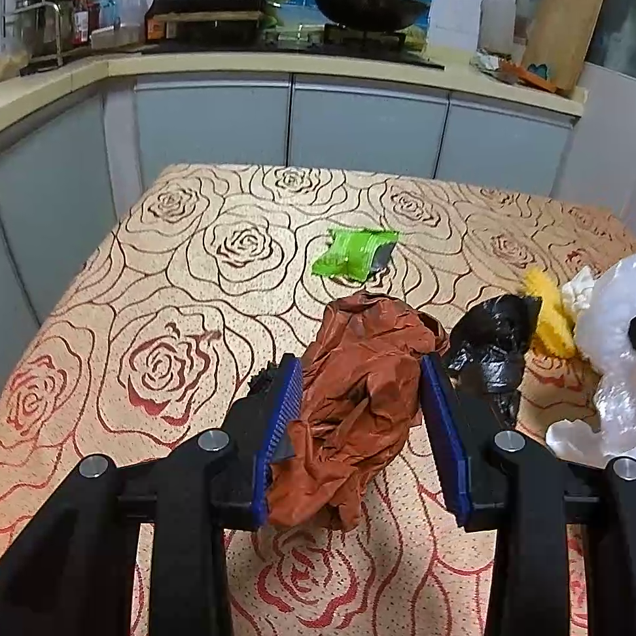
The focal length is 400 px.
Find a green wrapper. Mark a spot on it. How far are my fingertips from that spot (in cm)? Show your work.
Where the fingertips would meet: pixel (356, 372), depth ≈ 13.1 cm
Green wrapper: pixel (354, 255), depth ≈ 31.7 cm
Forward = object depth - fingertip depth = 31.7 - 13.1 = 18.6 cm
Right of the fingertips ≈ -0.2 cm
Down from the fingertips ≈ -4.4 cm
Distance = √(forward² + right² + down²) = √(18.6² + (-0.2)² + (-4.4)²) = 19.1 cm
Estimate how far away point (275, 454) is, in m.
0.08
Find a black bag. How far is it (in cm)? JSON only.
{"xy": [494, 349], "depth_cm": 22.5}
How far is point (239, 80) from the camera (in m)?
0.78
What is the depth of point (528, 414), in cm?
22.8
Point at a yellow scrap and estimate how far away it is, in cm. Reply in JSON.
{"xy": [549, 317], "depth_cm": 27.1}
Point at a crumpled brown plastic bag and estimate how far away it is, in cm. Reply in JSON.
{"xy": [357, 395], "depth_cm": 11.9}
